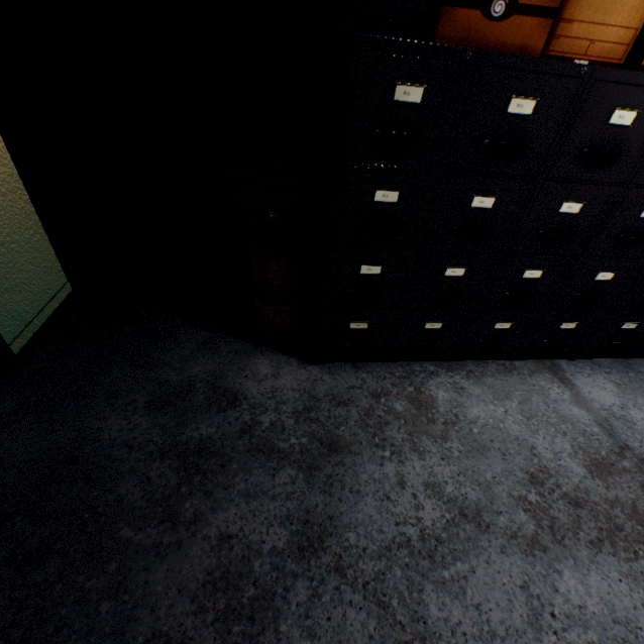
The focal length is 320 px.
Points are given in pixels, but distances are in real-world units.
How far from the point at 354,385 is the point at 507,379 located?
87 cm

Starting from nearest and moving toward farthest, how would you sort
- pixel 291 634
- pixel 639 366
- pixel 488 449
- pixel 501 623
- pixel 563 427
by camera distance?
pixel 291 634, pixel 501 623, pixel 488 449, pixel 563 427, pixel 639 366

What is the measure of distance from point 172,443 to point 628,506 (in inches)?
73.2

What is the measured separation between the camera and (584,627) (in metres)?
0.99

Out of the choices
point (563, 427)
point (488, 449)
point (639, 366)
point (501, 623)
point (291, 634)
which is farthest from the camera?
point (639, 366)

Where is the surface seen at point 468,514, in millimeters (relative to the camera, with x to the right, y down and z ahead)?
(553, 727, 1212)

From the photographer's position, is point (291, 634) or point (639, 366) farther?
point (639, 366)

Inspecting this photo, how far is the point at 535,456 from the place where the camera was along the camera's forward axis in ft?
4.69

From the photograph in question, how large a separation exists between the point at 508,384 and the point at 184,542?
1.67 metres

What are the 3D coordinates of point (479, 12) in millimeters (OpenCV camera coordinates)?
(490, -956, 1004)

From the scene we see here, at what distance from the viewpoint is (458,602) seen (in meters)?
1.01

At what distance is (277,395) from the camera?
5.11 ft

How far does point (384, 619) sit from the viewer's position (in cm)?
96

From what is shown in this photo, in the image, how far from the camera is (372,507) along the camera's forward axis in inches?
47.3

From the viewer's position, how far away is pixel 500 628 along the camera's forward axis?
97cm

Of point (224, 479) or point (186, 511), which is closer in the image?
point (186, 511)

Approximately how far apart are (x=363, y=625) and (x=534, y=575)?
0.61 meters

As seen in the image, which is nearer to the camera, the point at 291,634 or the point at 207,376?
the point at 291,634

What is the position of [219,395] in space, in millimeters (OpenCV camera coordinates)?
(-484, 351, 1527)

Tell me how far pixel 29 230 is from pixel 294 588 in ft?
6.82

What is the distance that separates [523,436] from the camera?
4.94ft

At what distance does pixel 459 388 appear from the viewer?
1705 millimetres

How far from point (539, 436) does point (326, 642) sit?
123 centimetres
